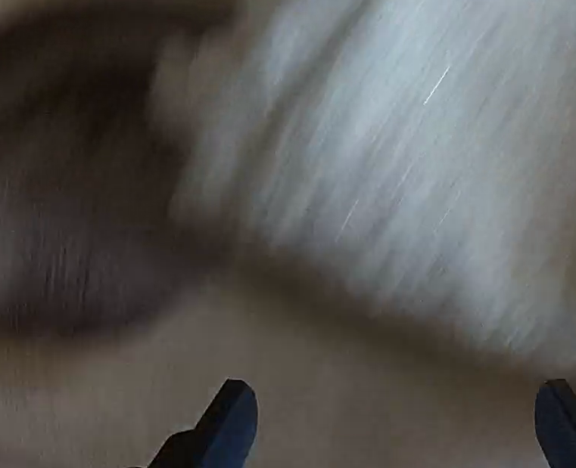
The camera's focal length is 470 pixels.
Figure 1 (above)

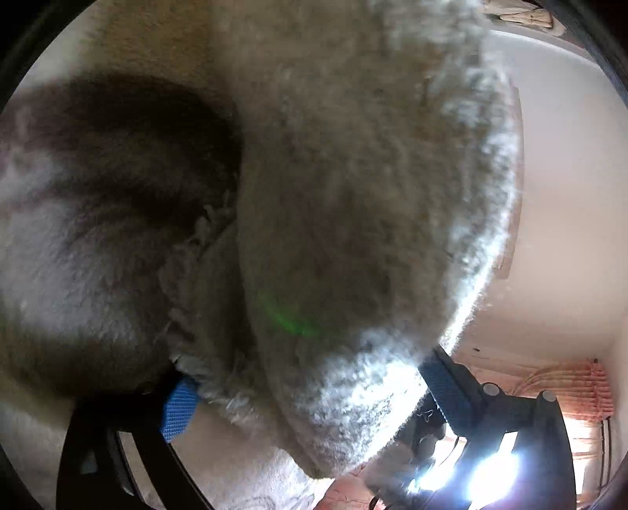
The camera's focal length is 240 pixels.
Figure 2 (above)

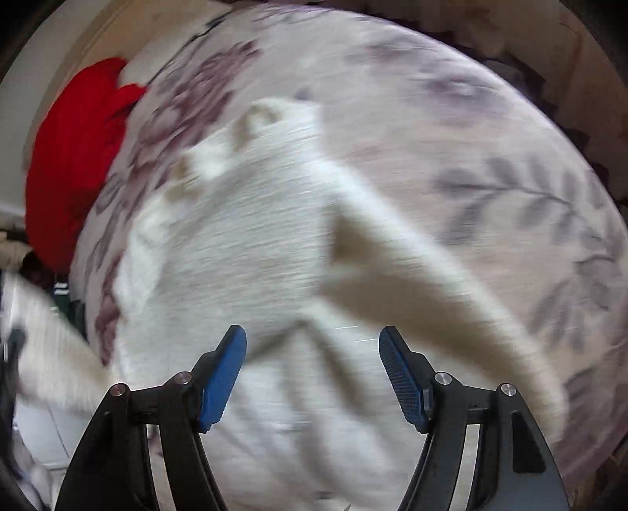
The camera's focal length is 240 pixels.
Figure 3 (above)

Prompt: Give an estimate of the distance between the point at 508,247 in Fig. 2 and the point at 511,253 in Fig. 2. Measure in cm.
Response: Between the point at 508,247 in Fig. 2 and the point at 511,253 in Fig. 2, the distance is 5.6 centimeters.

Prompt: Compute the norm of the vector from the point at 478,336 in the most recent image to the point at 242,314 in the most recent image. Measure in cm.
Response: Straight-line distance, the point at 478,336 in the most recent image to the point at 242,314 in the most recent image: 17.7 centimeters.

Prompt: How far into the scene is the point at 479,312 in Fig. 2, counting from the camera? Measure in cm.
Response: The distance between the lens and the point at 479,312 in Fig. 2 is 150.4 centimeters.

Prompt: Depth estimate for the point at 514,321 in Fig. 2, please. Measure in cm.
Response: The scene depth at the point at 514,321 in Fig. 2 is 132.9 centimeters.

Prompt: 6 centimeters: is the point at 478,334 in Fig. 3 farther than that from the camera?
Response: Yes.

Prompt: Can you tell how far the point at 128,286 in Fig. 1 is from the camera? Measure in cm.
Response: The point at 128,286 in Fig. 1 sits 17.1 centimeters from the camera.

